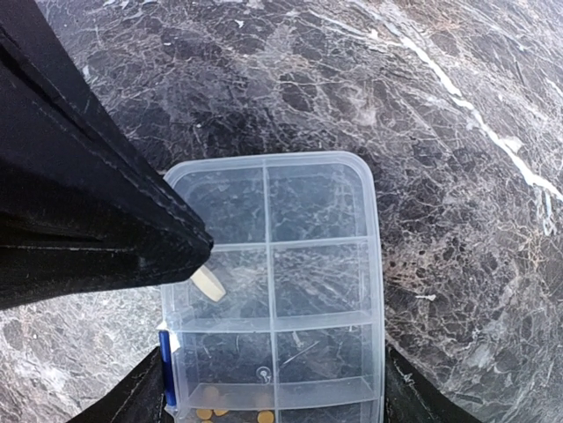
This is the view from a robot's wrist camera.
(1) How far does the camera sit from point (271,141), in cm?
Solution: 11.1 centimetres
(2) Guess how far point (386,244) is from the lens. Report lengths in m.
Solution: 0.103 metres
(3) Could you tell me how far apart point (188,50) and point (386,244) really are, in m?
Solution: 0.117 metres
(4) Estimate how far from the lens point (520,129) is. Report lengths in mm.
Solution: 109 millimetres
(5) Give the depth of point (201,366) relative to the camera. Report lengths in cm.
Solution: 9.5 centimetres
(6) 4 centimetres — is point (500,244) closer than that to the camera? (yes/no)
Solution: no
